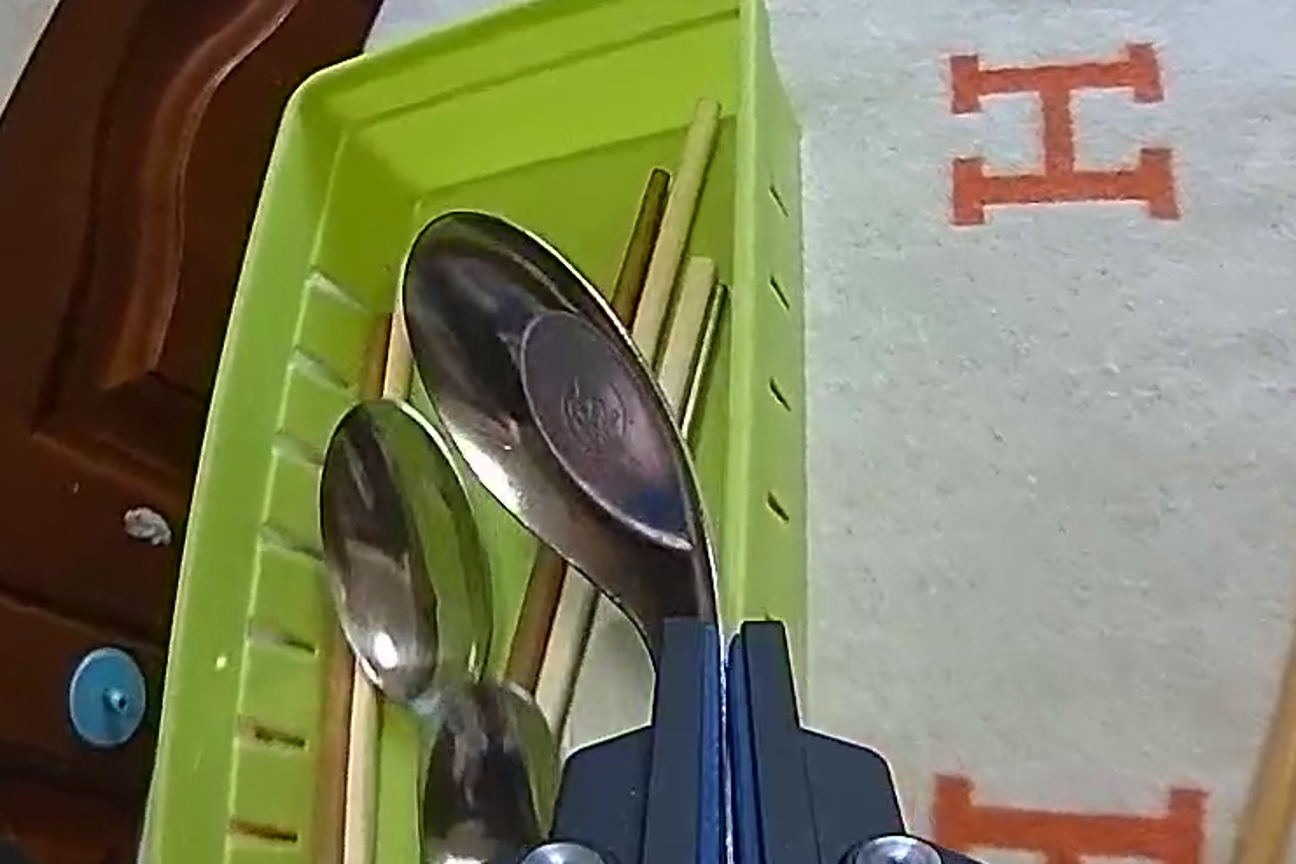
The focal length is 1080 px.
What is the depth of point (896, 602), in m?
0.186
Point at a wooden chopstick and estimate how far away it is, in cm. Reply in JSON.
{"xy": [658, 184], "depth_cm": 23.2}
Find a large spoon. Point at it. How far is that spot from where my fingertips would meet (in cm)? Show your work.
Where the fingertips would meet: at (720, 692), depth ≈ 12.9 cm
Large spoon: at (551, 404), depth ≈ 14.0 cm
Forward = object depth - fingertip depth = 14.0 - 12.9 = 1.1 cm
Right of the fingertips ≈ -2.2 cm
Down from the fingertips ≈ -3.5 cm
Straight-line distance = √(forward² + right² + down²) = √(1.1² + (-2.2)² + (-3.5)²) = 4.3 cm
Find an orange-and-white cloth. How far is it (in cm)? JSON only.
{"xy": [1076, 564], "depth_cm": 17.6}
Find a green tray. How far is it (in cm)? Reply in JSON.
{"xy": [541, 112], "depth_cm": 24.2}
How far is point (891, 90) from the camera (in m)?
0.229
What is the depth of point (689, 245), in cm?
22.7
